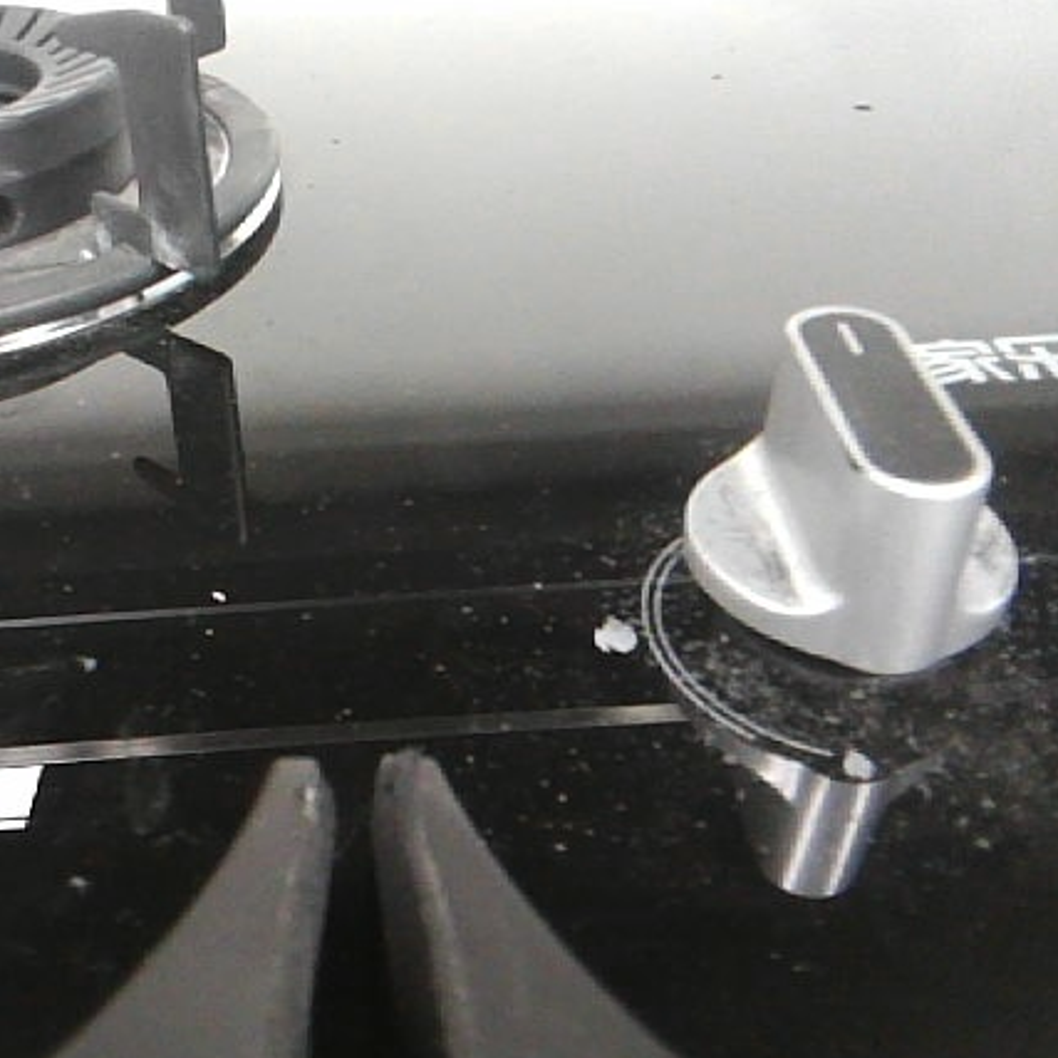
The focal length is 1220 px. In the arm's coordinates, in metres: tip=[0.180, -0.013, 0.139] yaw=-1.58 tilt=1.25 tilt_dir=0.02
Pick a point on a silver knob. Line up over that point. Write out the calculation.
Silver knob: at (846, 536)
Going straight down, the gripper lands at: (364, 1000)
Error right in the picture ≈ 0.060 m
Error up in the picture ≈ 0.043 m
Picture right, in the arm's axes = (cos(yaw), sin(yaw)) = (cos(-1.58), sin(-1.58)) = (-0.009, -1.000)
Picture up, in the arm's axes = (-sin(yaw), cos(yaw)) = (1.000, -0.009)
Move = error right × picture right + error up × picture up = 0.060 × (-0.009, -1.000) + 0.043 × (1.000, -0.009) = (0.042, -0.060) m
Goal = tip + move = (0.180, -0.013) + (0.042, -0.060) = (0.222, -0.073) m
Length of the move = √(0.042² + (-0.060)²) = 0.073 m
Already lined up (within 0.02 m)? 0.073 ≥ 0.02, so no
